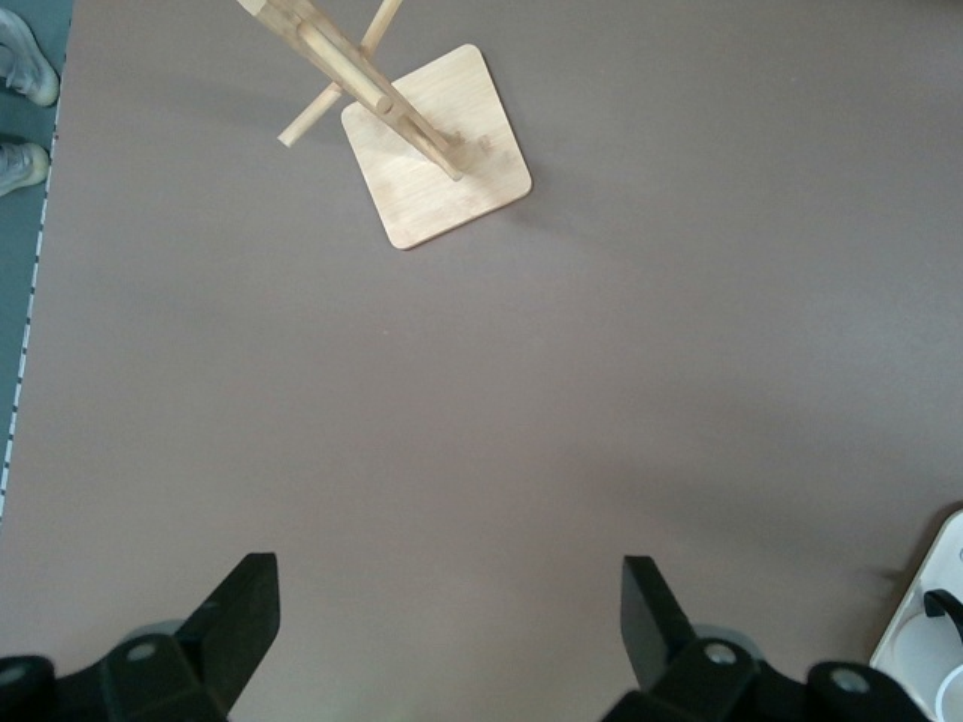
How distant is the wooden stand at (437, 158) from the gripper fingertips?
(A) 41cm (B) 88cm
A
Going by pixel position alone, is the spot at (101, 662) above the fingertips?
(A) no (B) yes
A
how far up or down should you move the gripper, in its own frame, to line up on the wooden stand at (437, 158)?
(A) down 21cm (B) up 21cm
B
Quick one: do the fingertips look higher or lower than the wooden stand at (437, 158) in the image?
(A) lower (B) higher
A
